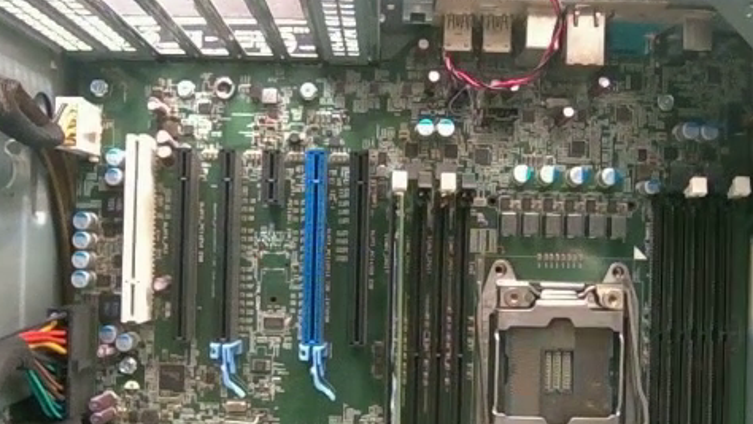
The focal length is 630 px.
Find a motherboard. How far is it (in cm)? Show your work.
Pixel: (390, 265)
Opposite edges: (80, 295), (734, 304)
Apparent span = sqrt((734 - 80)^2 + (304 - 295)^2) = 654 px
True span ≈ 31.3 cm
Distance = focal length * true span / apparent span = 630 * 31.3 / 654 = 30.2 cm
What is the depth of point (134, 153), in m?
0.28
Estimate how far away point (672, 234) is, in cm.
29.8
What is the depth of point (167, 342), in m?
0.30
